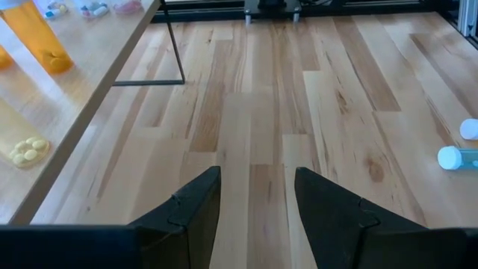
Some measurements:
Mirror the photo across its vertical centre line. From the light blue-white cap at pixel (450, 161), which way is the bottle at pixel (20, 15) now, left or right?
Right.

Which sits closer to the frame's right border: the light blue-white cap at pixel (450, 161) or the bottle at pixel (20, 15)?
The light blue-white cap.

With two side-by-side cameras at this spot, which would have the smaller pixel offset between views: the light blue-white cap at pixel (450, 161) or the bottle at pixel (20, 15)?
The light blue-white cap.

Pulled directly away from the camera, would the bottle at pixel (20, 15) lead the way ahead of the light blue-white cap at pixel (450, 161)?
No.

